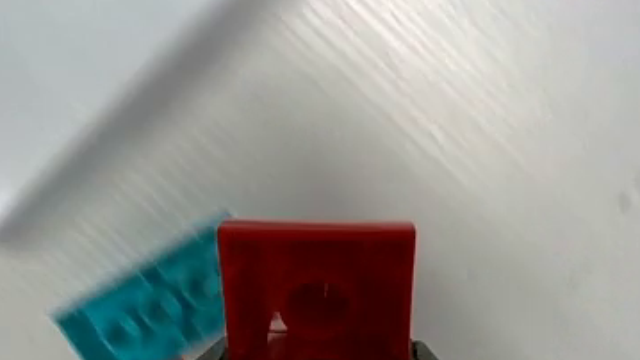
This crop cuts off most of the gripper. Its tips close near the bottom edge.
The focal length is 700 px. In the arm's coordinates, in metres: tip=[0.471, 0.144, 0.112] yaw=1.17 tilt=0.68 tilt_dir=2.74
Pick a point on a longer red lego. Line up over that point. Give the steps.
Longer red lego: at (320, 294)
Where the gripper would land: (324, 357)
Offset right in the picture ~ 0.000 m
Offset up in the picture ~ 0.016 m
Picture right, in the arm's axes = (cos(yaw), sin(yaw)) = (cos(1.17), sin(1.17)) = (0.390, 0.921)
Picture up, in the arm's axes = (-sin(yaw), cos(yaw)) = (-0.921, 0.390)
Move = offset right * picture right + offset up * picture up = 0.000 * (0.390, 0.921) + 0.016 * (-0.921, 0.390) = (-0.015, 0.006) m
New position = tip + move = (0.471, 0.144) + (-0.015, 0.006) = (0.456, 0.150) m
Distance to move = sqrt((-0.015)**2 + 0.006**2) = 0.016 m
Already lined up (within 0.02 m)? 0.016 < 0.02, so yes
